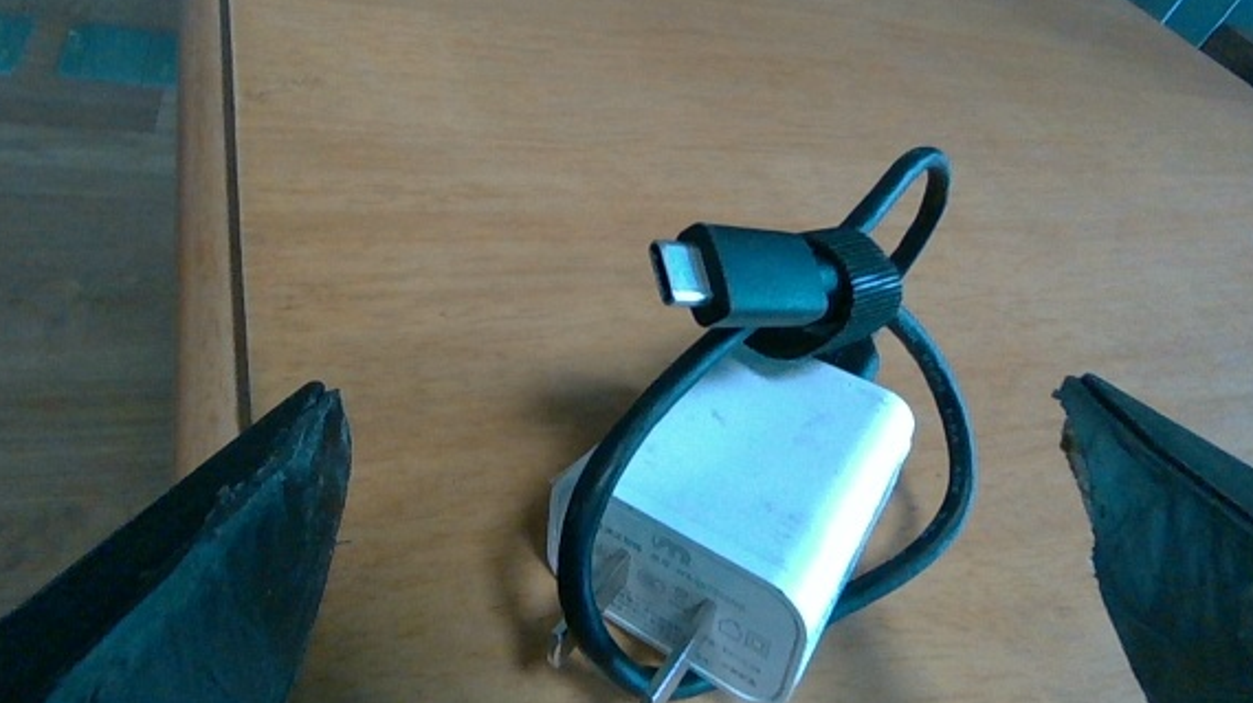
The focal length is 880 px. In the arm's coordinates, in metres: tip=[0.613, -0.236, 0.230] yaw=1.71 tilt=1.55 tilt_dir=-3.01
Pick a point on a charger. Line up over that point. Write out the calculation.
Charger: pixel (739, 528)
Spot straight below the gripper: (593, 628)
Offset right in the picture: about 0.015 m
Offset up in the picture: about 0.004 m
Picture right, in the arm's axes = (cos(yaw), sin(yaw)) = (cos(1.71), sin(1.71)) = (-0.139, 0.990)
Picture up, in the arm's axes = (-sin(yaw), cos(yaw)) = (-0.990, -0.139)
Move = offset right * picture right + offset up * picture up = 0.015 * (-0.139, 0.990) + 0.004 * (-0.990, -0.139) = (-0.006, 0.014) m
Goal = tip + move = (0.613, -0.236) + (-0.006, 0.014) = (0.607, -0.222) m
Length of the move = sqrt((-0.006)^2 + 0.014^2) = 0.015 m
Lined up already (within 0.02 m)? 0.015 < 0.02, so yes
